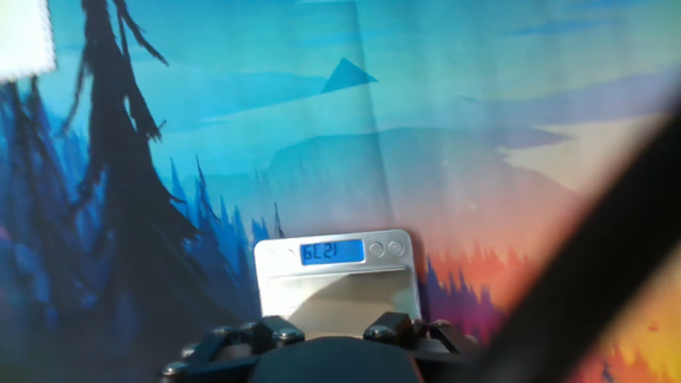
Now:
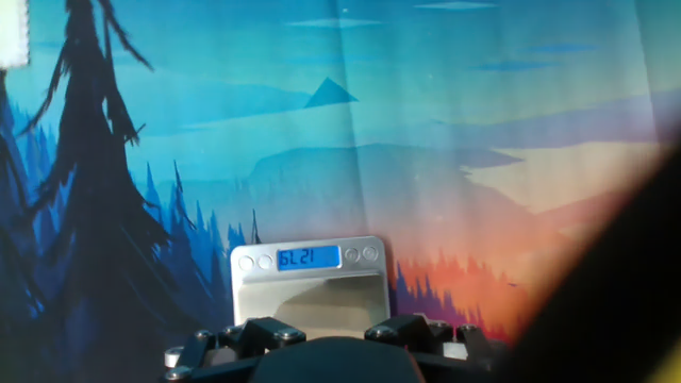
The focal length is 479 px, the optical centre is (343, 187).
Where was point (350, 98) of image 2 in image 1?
[369, 79]
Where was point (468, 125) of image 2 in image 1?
[504, 100]
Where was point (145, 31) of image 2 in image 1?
[158, 24]
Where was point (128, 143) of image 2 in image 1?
[151, 140]
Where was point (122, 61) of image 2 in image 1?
[139, 57]
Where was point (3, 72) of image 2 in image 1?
[35, 77]
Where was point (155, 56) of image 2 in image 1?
[169, 50]
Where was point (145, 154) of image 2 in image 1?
[168, 150]
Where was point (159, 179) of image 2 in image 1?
[183, 174]
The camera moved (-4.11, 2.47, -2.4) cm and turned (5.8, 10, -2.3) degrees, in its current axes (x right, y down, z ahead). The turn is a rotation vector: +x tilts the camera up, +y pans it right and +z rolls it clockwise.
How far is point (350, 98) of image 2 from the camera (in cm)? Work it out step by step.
Match in image 1: (369, 79)
Lens distortion: small
With the camera's turn undone = (369, 79) rotated by (-5.8, -10, 2.3) degrees = (289, 128)
Parallax in x = 289 − 350 = -61 px
Pixels from centre = 289 − 343 = -54 px
Depth = (focal length × move right − pixels from centre × move ahead) ÷ parallax = (479 × (-4.11) − (-54) × (-2.4)) ÷ (-61) = (-1968.69 − 129.6) ÷ (-61) = -2098.29 ÷ (-61) = 34.4 cm
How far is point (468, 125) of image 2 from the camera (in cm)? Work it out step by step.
Match in image 1: (504, 100)
Lens distortion: small
With the camera's turn undone = (504, 100) rotated by (-5.8, -10, 2.3) degrees = (416, 157)
Parallax in x = 416 − 468 = -52 px
Pixels from centre = 416 − 343 = 73 px
Depth = (focal length × move right − pixels from centre × move ahead) ÷ parallax = (479 × (-4.11) − 73 × (-2.4)) ÷ (-52) = (-1968.69 − (-175.2)) ÷ (-52) = -1793.49 ÷ (-52) = 34.5 cm
